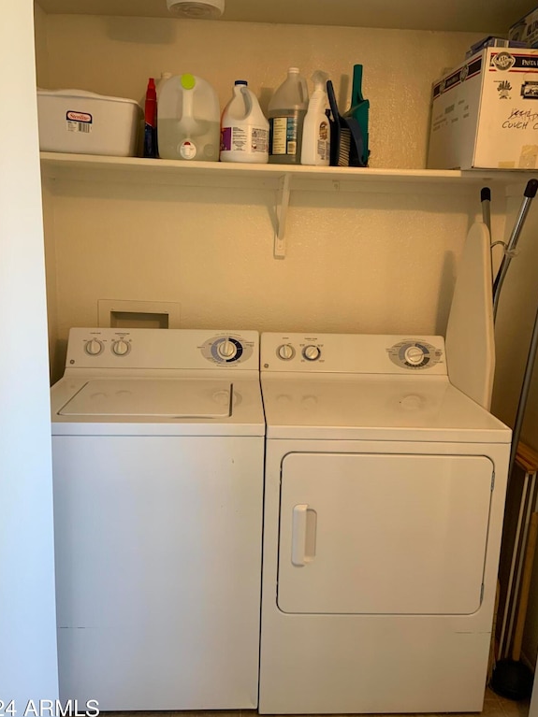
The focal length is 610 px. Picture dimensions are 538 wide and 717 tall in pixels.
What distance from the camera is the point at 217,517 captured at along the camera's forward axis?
1674 millimetres

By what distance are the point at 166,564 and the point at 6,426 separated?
2.26 ft

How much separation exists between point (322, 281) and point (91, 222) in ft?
2.85

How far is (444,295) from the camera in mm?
2307

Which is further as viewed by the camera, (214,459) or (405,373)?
(405,373)

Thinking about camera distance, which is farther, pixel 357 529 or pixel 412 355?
pixel 412 355

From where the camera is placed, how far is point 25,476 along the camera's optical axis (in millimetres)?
1315

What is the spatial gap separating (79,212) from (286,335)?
866 millimetres

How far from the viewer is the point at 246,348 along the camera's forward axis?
6.91ft

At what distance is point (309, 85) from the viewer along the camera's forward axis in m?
2.13

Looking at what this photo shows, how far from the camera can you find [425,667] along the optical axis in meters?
1.80

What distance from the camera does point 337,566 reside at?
1.71 metres

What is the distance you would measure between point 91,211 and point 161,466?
104 cm

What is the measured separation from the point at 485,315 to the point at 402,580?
2.70 feet

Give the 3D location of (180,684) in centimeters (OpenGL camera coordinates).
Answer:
(-26, -94, -179)

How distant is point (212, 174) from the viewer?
210cm

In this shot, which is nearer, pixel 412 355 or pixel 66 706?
pixel 66 706

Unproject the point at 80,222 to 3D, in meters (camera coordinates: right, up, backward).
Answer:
(-0.68, 0.49, -2.20)

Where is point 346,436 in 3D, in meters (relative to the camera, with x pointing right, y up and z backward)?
(0.21, -0.21, -1.64)

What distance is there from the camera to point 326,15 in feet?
6.63

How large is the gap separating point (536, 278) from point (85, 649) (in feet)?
5.87
